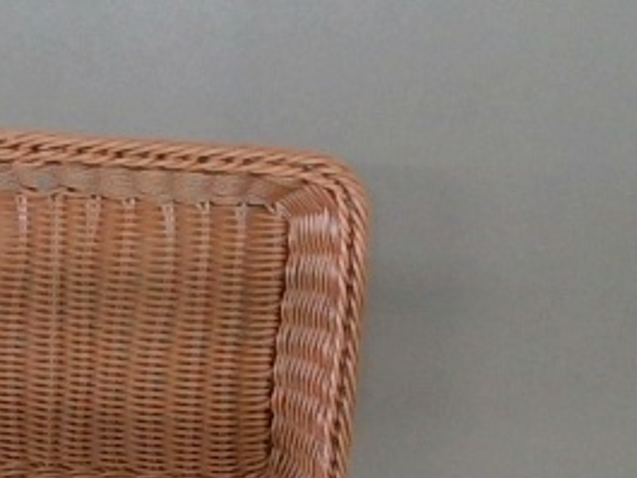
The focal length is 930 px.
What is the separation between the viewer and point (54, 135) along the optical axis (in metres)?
0.471

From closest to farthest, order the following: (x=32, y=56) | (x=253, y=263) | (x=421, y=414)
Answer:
(x=32, y=56) → (x=253, y=263) → (x=421, y=414)

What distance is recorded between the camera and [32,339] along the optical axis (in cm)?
54.4

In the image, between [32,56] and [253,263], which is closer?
[32,56]

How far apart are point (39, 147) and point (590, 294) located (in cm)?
34.4

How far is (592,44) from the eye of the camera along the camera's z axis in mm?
576

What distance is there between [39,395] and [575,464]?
0.341 meters

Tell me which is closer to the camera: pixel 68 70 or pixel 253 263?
pixel 68 70

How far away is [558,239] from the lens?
1.947 ft

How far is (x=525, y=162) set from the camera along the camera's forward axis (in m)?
0.581

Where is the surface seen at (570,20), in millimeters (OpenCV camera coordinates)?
(141, -125, 571)

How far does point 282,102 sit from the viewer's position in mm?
549

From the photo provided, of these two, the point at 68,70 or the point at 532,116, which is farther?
the point at 532,116

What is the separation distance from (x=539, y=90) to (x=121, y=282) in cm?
26.9

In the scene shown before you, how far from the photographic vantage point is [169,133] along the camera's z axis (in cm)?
54.0

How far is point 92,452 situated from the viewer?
0.564 meters

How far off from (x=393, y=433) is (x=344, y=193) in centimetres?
17.4

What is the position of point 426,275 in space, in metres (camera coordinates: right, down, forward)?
(0.062, 0.022, 0.582)

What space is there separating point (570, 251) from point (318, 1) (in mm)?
214

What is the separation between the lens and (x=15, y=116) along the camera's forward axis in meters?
0.523

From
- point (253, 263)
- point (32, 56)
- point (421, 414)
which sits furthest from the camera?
point (421, 414)

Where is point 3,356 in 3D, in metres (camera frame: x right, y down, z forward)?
(-0.191, 0.072, 0.543)

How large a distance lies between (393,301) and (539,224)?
0.321 ft
